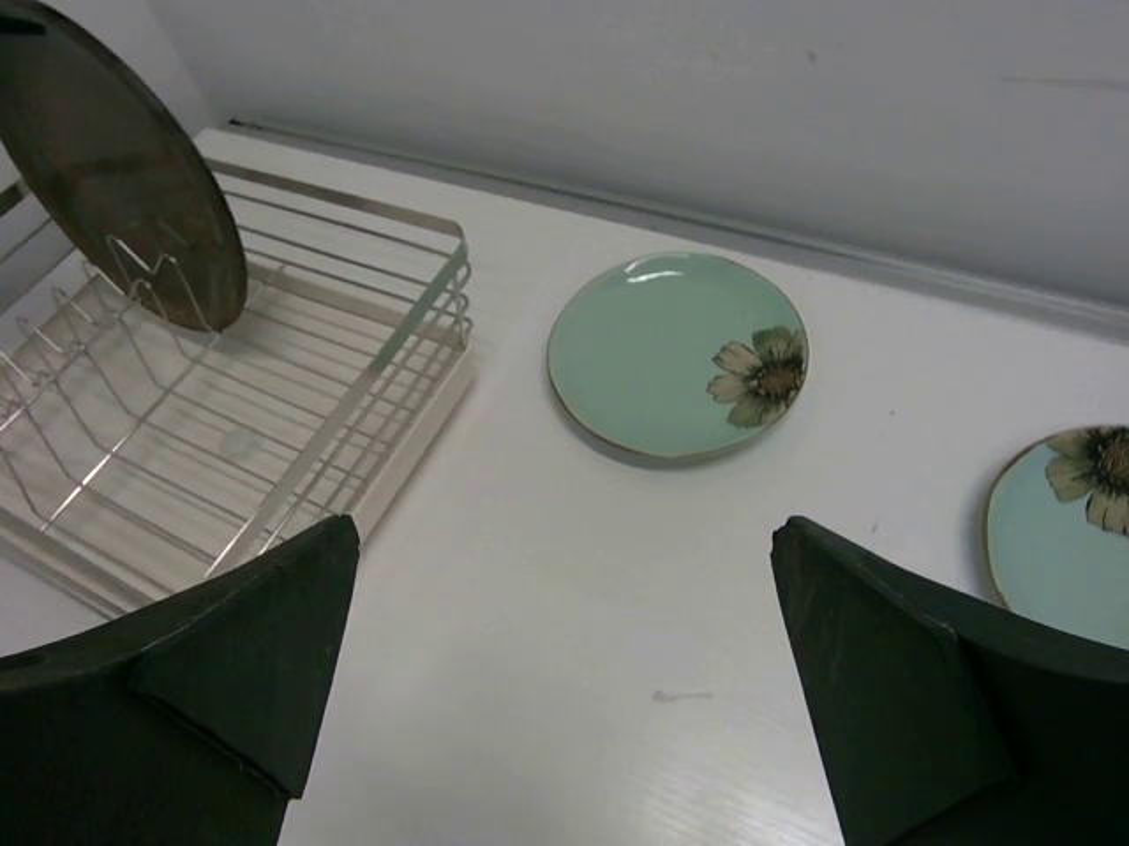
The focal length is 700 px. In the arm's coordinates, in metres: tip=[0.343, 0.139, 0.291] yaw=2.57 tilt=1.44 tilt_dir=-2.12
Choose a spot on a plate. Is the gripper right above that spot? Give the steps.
Plate: at (680, 351)
Where the gripper would land: (643, 756)
Gap right in the picture ≈ 0.046 m
Gap up in the picture ≈ 0.291 m
Picture right, in the arm's axes = (cos(yaw), sin(yaw)) = (cos(2.57), sin(2.57)) = (-0.841, 0.541)
Picture up, in the arm's axes = (-sin(yaw), cos(yaw)) = (-0.541, -0.841)
Move = gap right * picture right + gap up * picture up = 0.046 * (-0.841, 0.541) + 0.291 * (-0.541, -0.841) = (-0.196, -0.220) m
New position = tip + move = (0.343, 0.139) + (-0.196, -0.220) = (0.147, -0.081) m
Length of the move = sqrt((-0.196)^2 + (-0.220)^2) = 0.295 m
Lined up (within 0.02 m)? 0.295 >= 0.02, so no
